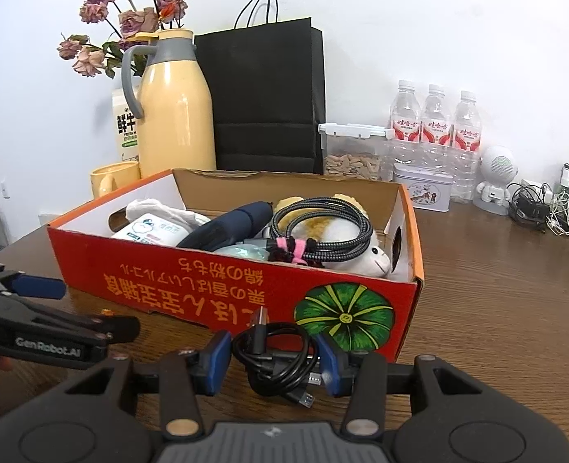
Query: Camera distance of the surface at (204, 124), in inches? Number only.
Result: 19.2
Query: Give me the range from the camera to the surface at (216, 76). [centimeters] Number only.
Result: 54.6
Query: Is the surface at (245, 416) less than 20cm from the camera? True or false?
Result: True.
